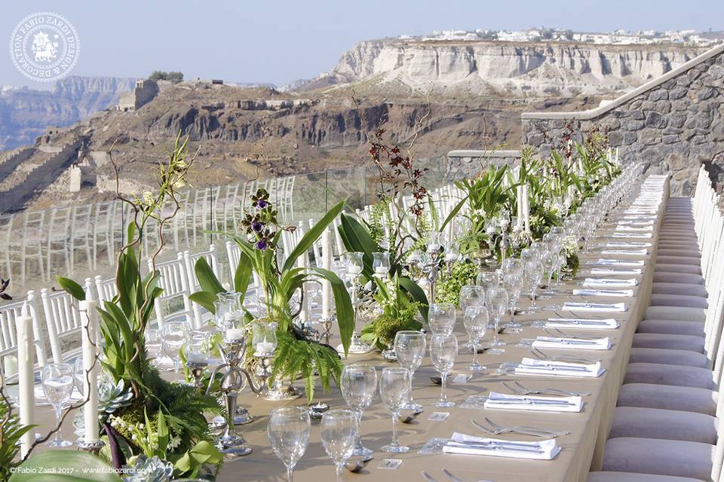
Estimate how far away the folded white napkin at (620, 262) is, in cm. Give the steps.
Opposite edges: (596, 261), (644, 264)
Actual size: about 25.5 cm
Size in the image = sqrt((644 - 596)^2 + (264 - 261)^2) = 48 px
Focal length: about 870 px
Distance from the camera = focal length * actual size / size in the image = 870 * 25.5 / 48 = 462.2 cm
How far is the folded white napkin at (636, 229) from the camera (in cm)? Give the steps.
Opposite edges: (615, 229), (653, 228)
Actual size: about 26.8 cm
Size in the image = sqrt((653 - 615)^2 + (229 - 228)^2) = 38 px
Distance from the camera = focal length * actual size / size in the image = 870 * 26.8 / 38 = 613.6 cm
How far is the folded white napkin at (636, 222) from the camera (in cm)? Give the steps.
Opposite edges: (619, 221), (654, 223)
Actual size: about 25.5 cm
Size in the image = sqrt((654 - 619)^2 + (223 - 221)^2) = 35 px
Distance from the camera = focal length * actual size / size in the image = 870 * 25.5 / 35 = 633.9 cm
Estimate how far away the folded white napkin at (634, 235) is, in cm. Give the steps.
Opposite edges: (611, 235), (652, 235)
Actual size: about 27.1 cm
Size in the image = 652 - 611 = 41 px
Distance from the camera = focal length * actual size / size in the image = 870 * 27.1 / 41 = 575.0 cm
